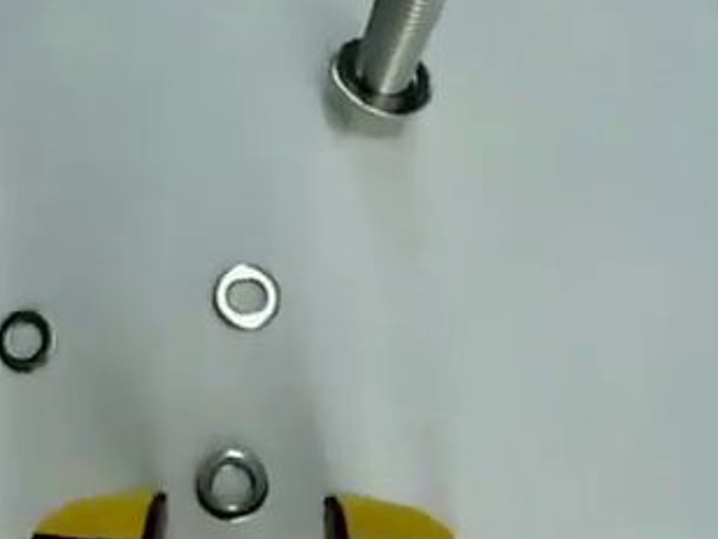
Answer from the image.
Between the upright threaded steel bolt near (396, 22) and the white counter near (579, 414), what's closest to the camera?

upright threaded steel bolt

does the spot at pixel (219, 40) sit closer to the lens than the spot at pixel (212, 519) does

No.

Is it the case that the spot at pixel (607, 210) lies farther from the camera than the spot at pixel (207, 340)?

Yes.

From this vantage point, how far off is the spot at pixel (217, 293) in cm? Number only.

13.4

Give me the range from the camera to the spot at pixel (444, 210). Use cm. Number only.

16.3

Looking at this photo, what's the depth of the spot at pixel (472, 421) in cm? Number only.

14.0

